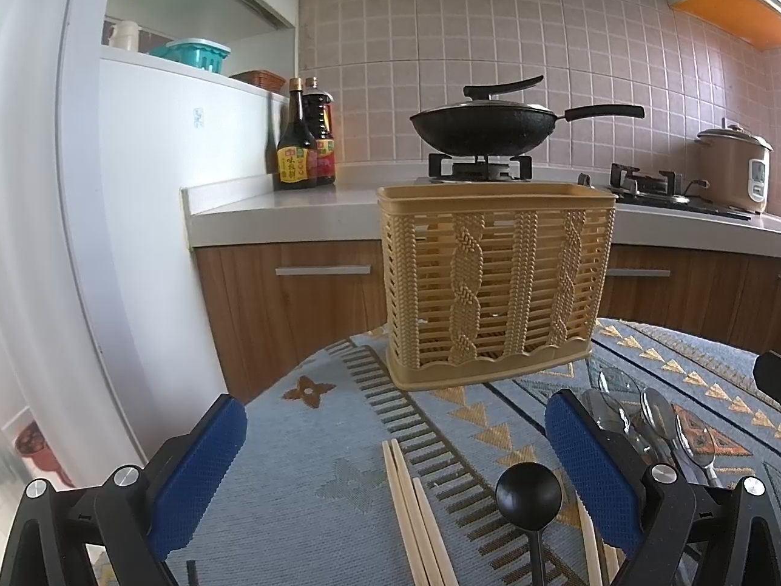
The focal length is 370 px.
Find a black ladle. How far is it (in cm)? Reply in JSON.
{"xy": [530, 496], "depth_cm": 16.3}
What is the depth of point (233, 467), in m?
0.207
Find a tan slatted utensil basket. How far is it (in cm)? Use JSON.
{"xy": [497, 280], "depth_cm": 25.6}
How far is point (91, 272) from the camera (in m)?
0.314
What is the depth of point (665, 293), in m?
0.503
